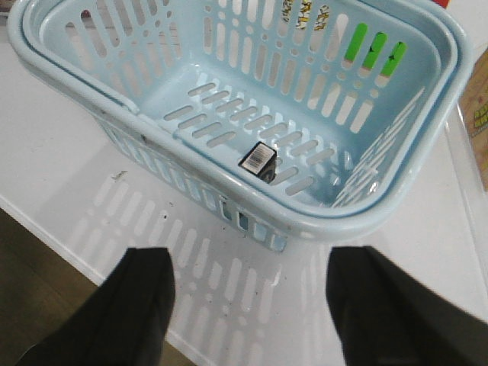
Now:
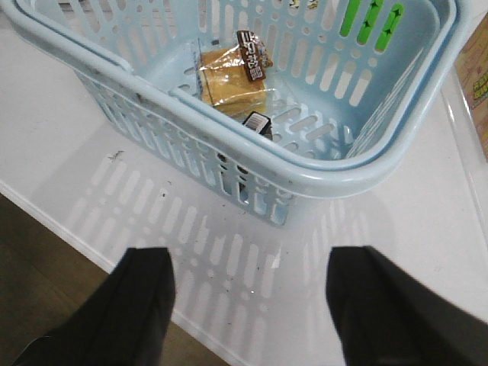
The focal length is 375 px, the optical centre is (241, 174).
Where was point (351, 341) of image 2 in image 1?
on the gripper
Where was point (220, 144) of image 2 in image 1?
[222, 187]
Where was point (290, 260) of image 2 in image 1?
[288, 286]
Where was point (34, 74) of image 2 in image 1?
[40, 91]
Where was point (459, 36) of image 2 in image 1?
[458, 81]
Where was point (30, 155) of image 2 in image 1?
[35, 173]
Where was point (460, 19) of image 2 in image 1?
[461, 66]
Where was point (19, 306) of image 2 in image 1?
[18, 309]
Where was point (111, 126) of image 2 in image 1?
[115, 146]
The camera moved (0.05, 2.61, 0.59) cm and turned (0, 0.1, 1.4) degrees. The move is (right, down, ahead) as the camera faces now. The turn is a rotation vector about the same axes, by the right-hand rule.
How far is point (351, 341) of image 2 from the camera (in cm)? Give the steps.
Match in image 1: it moves with the camera, so can't triangulate
Estimated depth ~ 9.1 cm
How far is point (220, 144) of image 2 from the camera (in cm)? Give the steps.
Match in image 1: (222, 187)
Lens distortion: small
Without the rotation = (222, 187) rotated by (0, -0.1, -1.4) degrees = (222, 187)
Shift in y = 187 - 144 = 43 px
Pixels from centre = 187 - 174 = 13 px
Depth = (focal length * move down - pixels from centre * move ahead) / shift = (375 * 2.61 - 13 * 0.59) / 43 = (978.75 - 7.67) / 43 = 971.08 / 43 = 22.6 cm
